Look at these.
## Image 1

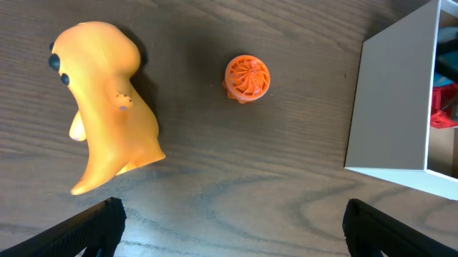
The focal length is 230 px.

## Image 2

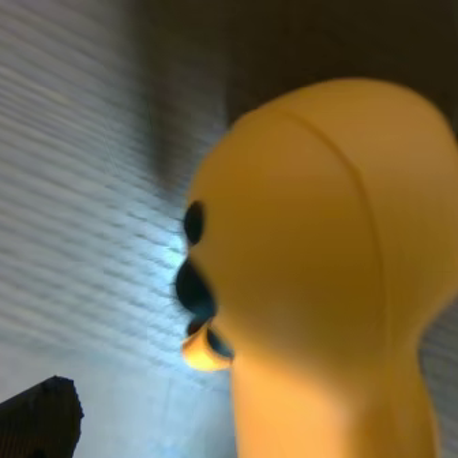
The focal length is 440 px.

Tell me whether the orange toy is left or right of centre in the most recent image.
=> Right.
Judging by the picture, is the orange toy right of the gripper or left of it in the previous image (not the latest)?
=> Left.
